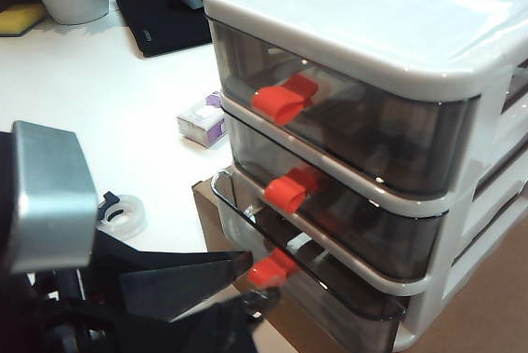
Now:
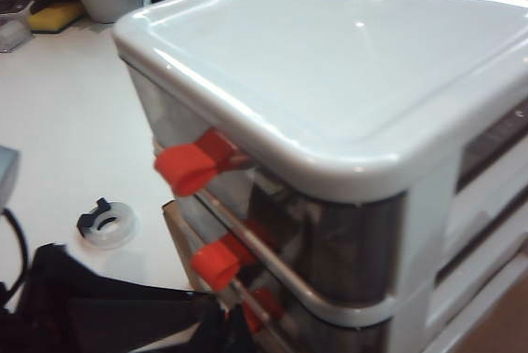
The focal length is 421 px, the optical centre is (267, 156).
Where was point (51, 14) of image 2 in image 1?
[12, 16]
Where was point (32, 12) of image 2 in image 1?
out of view
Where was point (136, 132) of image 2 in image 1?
[126, 129]
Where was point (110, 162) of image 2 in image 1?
[105, 158]
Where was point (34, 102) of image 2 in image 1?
[11, 105]
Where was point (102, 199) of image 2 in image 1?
[109, 193]
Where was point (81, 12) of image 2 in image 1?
[43, 14]
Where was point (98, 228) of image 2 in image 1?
[108, 220]
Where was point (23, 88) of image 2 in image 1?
out of view
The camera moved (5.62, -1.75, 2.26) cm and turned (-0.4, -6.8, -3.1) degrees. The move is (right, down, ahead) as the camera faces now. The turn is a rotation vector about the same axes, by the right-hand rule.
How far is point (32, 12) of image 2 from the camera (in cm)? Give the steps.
In image 1: out of view, so can't triangulate
Estimated depth ≈ 90.7 cm
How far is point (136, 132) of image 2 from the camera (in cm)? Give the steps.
In image 1: (126, 129)
Lens distortion: small
Corrected for the turn = (126, 129) rotated by (0.4, 6.8, 3.1) degrees = (181, 121)
Parallax in x = 181 - 136 = 45 px
Pixels from centre = 181 - 267 = -86 px
Depth = (focal length * move right - pixels from centre * move ahead) / parallax = (421 * 5.62 - (-86) * 2.26) / 45 = (2366.02 - (-194.36)) / 45 = 2560.38 / 45 = 56.9 cm
